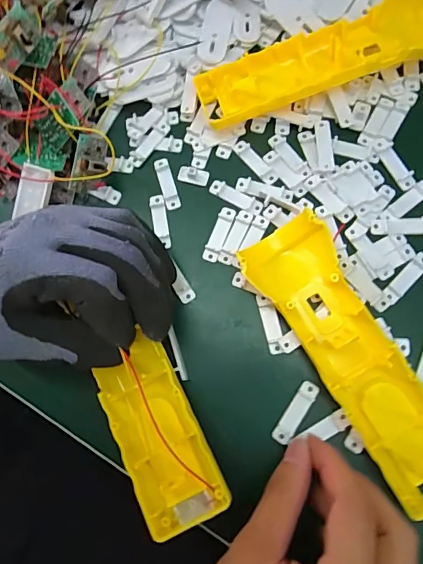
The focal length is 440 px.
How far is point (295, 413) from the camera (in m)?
0.24
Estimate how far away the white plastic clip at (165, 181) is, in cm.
29.0
